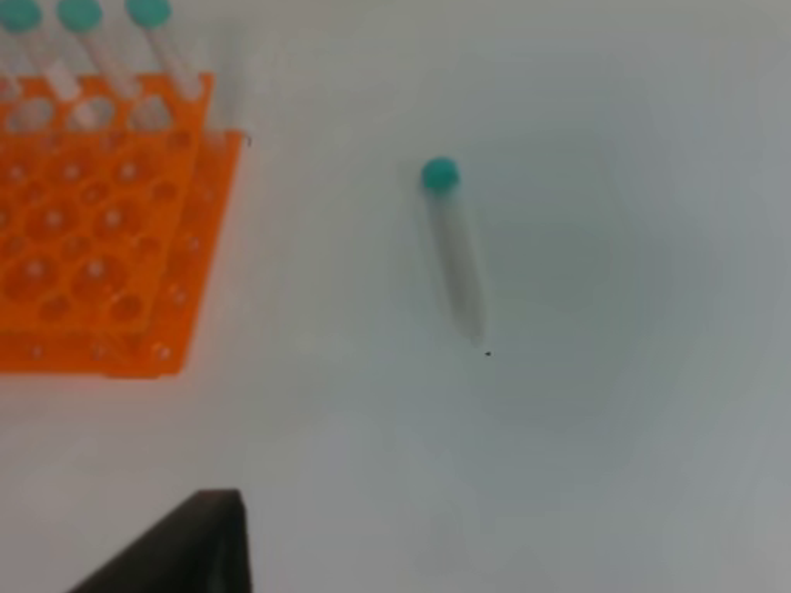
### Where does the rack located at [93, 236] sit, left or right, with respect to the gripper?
Going by the photo, left.

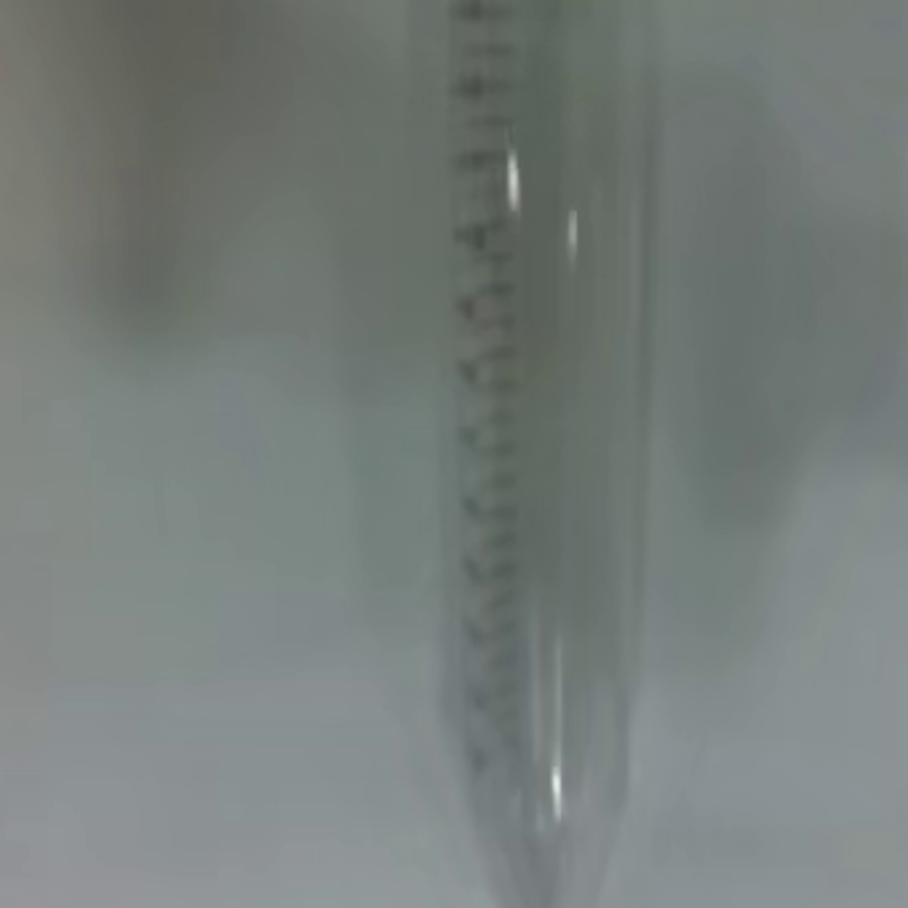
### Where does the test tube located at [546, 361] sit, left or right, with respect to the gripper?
Going by the photo, right.

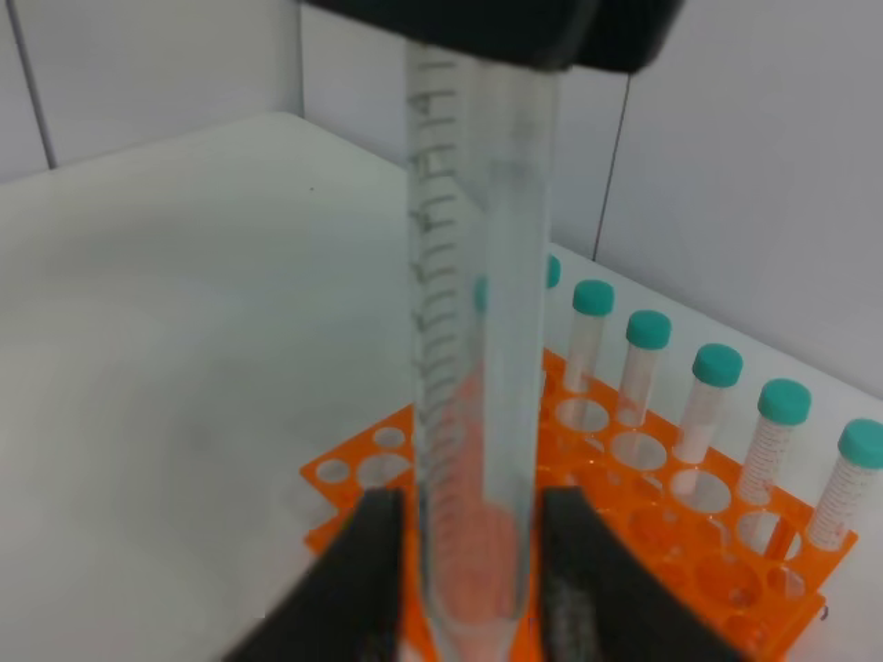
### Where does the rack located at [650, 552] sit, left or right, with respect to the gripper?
Going by the photo, right.

